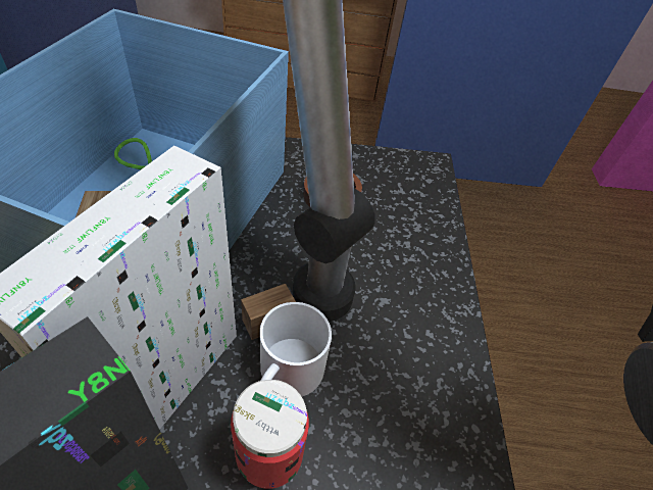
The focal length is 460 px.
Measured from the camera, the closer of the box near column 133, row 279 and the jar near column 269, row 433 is the box.
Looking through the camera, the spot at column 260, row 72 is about 0.680 m away.
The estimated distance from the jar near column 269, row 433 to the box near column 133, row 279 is 0.183 m.
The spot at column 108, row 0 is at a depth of 2.236 m.
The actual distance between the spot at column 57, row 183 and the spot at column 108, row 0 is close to 2.040 m.
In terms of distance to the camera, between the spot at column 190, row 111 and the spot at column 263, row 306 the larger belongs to the spot at column 190, row 111.
